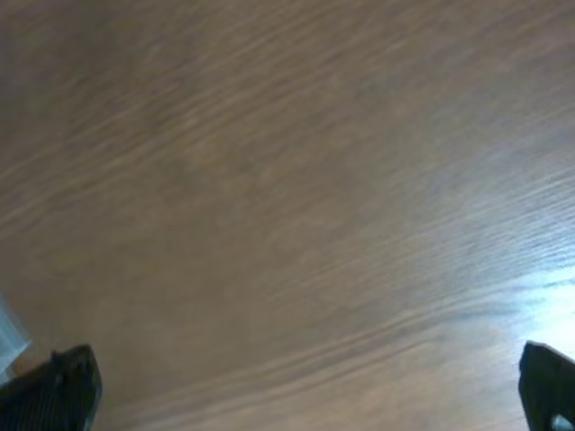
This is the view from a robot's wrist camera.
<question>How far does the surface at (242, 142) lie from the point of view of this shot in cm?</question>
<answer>I'd say 23.5 centimetres.</answer>
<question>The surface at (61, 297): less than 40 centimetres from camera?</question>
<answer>Yes</answer>
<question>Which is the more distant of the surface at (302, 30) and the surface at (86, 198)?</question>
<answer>The surface at (86, 198).</answer>
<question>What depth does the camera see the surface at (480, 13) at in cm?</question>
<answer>Close to 20.7 centimetres.</answer>
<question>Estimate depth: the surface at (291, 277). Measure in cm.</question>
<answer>I'd say 25.2 centimetres.</answer>
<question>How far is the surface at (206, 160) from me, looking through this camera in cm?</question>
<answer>23.9 centimetres from the camera.</answer>
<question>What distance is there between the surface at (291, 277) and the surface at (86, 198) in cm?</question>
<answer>They're about 13.1 centimetres apart.</answer>
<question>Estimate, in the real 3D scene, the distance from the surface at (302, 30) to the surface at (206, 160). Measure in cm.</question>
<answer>My estimate is 8.8 centimetres.</answer>
